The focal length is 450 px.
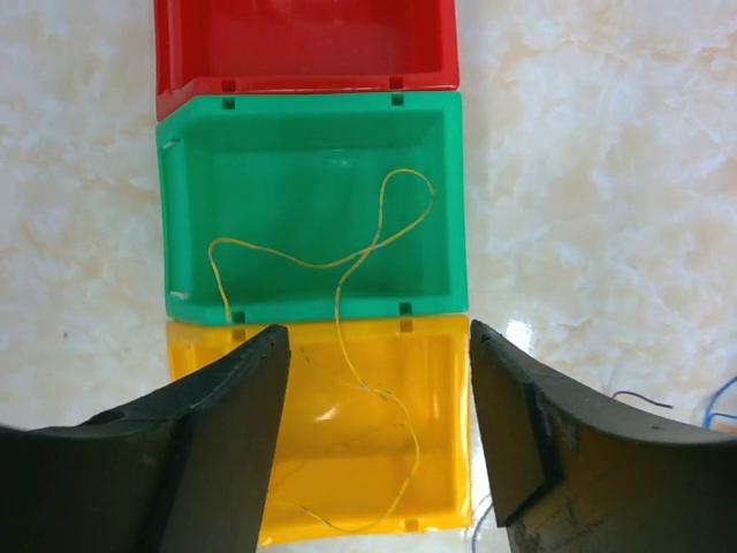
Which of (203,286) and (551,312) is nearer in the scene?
(203,286)

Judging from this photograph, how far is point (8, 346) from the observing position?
0.305 m

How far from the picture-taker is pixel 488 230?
1.065 feet

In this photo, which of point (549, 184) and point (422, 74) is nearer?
point (422, 74)

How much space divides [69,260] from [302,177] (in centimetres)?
17.0

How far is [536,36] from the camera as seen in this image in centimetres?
32.4

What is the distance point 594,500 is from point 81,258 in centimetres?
34.1

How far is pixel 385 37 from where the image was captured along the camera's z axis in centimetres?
31.5

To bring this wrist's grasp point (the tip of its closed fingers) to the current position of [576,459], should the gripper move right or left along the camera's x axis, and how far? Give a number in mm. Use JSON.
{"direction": "right", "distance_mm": 30}

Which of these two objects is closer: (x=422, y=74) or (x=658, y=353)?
(x=422, y=74)

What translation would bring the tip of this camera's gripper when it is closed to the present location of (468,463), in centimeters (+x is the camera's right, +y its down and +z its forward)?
(5.1, 8.4, 9.9)

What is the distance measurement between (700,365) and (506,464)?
31.8 cm

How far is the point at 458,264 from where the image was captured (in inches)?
9.65

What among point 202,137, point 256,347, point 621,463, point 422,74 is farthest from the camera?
point 202,137

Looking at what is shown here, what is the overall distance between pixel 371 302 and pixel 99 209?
0.208 m

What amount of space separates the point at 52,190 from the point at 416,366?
280mm

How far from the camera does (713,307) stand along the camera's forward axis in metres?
0.337

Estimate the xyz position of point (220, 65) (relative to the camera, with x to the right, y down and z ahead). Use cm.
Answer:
(-10.6, -14.6, 30.7)

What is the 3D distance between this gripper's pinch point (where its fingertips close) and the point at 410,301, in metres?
0.096

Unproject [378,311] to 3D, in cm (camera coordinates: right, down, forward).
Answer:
(0.2, 1.8, 24.2)

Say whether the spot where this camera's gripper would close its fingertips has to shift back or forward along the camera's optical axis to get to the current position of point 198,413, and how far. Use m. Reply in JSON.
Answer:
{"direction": "back", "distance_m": 0.072}

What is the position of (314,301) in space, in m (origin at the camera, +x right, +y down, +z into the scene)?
(-0.032, 0.013, 0.243)

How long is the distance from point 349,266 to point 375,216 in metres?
0.040

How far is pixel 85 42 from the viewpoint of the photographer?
30.4 cm

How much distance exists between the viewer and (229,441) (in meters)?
0.092

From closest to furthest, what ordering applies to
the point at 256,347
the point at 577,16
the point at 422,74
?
the point at 256,347, the point at 422,74, the point at 577,16

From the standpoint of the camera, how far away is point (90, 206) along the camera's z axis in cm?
30.7
